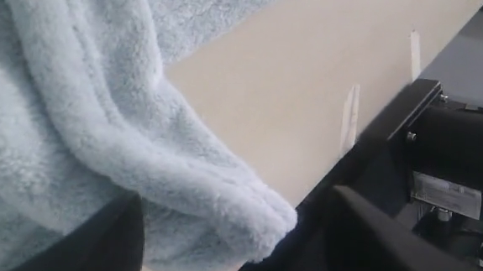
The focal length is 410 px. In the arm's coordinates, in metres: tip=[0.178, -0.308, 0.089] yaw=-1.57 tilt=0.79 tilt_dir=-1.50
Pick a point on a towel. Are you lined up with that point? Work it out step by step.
Towel: at (67, 112)
Where the gripper would land, going straight down: (144, 184)
Gap right in the image ~ -0.012 m
Gap up in the image ~ 0.023 m
Image right, in the arm's axes = (cos(yaw), sin(yaw)) = (cos(-1.57), sin(-1.57)) = (0.001, -1.000)
Image up, in the arm's axes = (-sin(yaw), cos(yaw)) = (1.000, 0.001)
Move = gap right * image right + gap up * image up = -0.012 * (0.001, -1.000) + 0.023 * (1.000, 0.001) = (0.023, 0.012) m
New position = tip + move = (0.178, -0.308) + (0.023, 0.012) = (0.201, -0.296) m
Length of the move = sqrt(0.023**2 + 0.012**2) = 0.026 m
Lined up (within 0.02 m)? 0.026 >= 0.02, so no
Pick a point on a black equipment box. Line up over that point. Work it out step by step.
Black equipment box: at (462, 150)
Where the gripper would land, going straight down: (144, 184)
Gap right in the image ~ 0.297 m
Gap up in the image ~ -0.059 m, after correcting for the viewing angle (in raw pixels, the point is above the landing spot)
Image right, in the arm's axes = (cos(yaw), sin(yaw)) = (cos(-1.57), sin(-1.57)) = (0.001, -1.000)
Image up, in the arm's axes = (-sin(yaw), cos(yaw)) = (1.000, 0.001)
Move = gap right * image right + gap up * image up = 0.297 * (0.001, -1.000) + (-0.059) * (1.000, 0.001) = (-0.059, -0.297) m
New position = tip + move = (0.178, -0.308) + (-0.059, -0.297) = (0.119, -0.605) m
Length of the move = sqrt((-0.059)**2 + (-0.297)**2) = 0.303 m
Lined up before moving (within 0.02 m)? 0.303 >= 0.02, so no
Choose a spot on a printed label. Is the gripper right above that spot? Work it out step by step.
Printed label: at (446, 193)
Where the gripper would land, going straight down: (144, 184)
Gap right in the image ~ 0.304 m
Gap up in the image ~ -0.104 m
Image right, in the arm's axes = (cos(yaw), sin(yaw)) = (cos(-1.57), sin(-1.57)) = (0.001, -1.000)
Image up, in the arm's axes = (-sin(yaw), cos(yaw)) = (1.000, 0.001)
Move = gap right * image right + gap up * image up = 0.304 * (0.001, -1.000) + (-0.104) * (1.000, 0.001) = (-0.104, -0.304) m
New position = tip + move = (0.178, -0.308) + (-0.104, -0.304) = (0.074, -0.612) m
Length of the move = sqrt((-0.104)**2 + (-0.304)**2) = 0.321 m
Lined up (within 0.02 m)? 0.321 >= 0.02, so no
